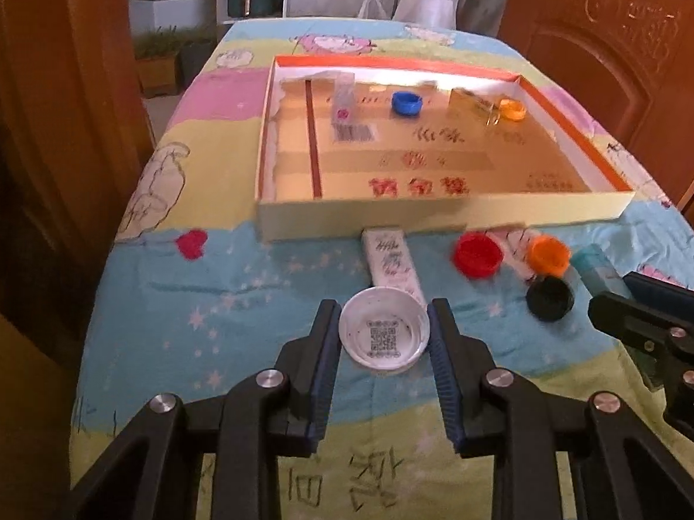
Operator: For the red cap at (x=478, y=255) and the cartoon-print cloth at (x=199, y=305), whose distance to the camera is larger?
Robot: The red cap, I'd say.
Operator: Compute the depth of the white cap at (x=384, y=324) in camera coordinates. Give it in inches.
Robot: About 4.6in from the camera.
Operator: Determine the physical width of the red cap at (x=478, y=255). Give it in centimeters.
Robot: Looks like 3.0cm.
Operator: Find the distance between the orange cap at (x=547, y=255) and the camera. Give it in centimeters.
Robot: The camera is 22.4cm from the orange cap at (x=547, y=255).
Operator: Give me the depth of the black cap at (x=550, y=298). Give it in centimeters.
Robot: Looks like 19.7cm.
